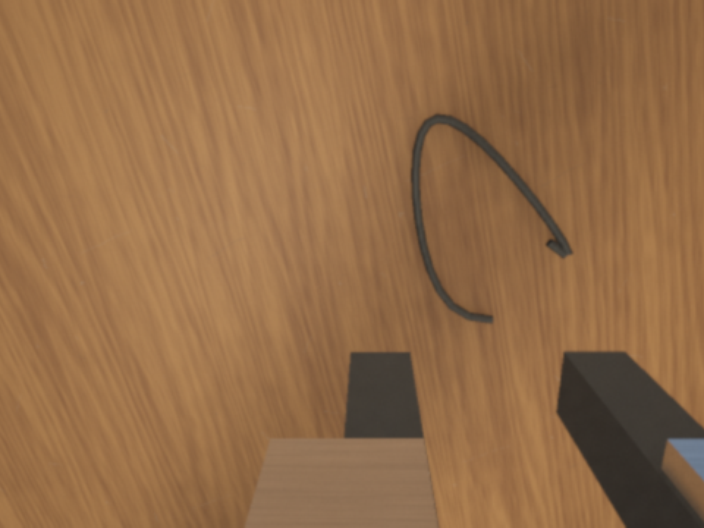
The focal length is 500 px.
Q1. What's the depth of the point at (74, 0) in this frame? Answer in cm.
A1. Around 29 centimeters.

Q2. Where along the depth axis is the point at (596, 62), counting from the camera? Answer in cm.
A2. I'd estimate 30 centimeters.

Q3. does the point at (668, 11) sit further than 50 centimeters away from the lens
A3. nope

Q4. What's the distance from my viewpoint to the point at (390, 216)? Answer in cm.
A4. Approximately 33 centimeters.

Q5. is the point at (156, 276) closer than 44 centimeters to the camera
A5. yep

